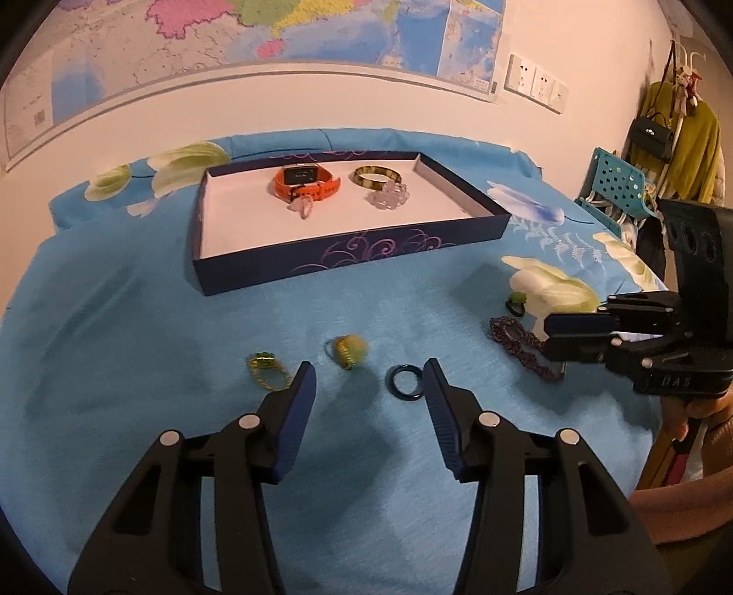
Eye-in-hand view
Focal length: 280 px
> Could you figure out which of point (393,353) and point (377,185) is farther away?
Point (377,185).
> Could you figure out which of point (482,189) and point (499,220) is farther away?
Point (482,189).
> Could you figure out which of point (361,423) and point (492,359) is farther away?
Point (492,359).
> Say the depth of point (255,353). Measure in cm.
15.2 cm.
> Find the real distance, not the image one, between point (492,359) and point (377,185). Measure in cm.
23.4 cm.
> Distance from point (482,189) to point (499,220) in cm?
16.1 cm.
